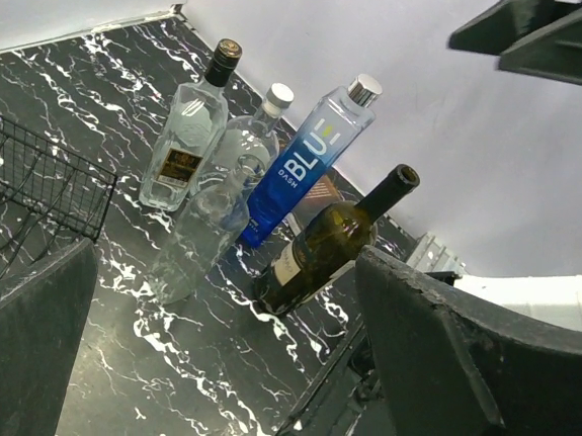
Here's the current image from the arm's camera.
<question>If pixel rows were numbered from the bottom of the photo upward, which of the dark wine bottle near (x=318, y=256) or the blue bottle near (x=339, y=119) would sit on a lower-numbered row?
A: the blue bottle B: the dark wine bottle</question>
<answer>B</answer>
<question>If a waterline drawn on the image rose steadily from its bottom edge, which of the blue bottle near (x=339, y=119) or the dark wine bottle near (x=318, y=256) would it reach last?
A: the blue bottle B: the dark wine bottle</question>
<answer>A</answer>
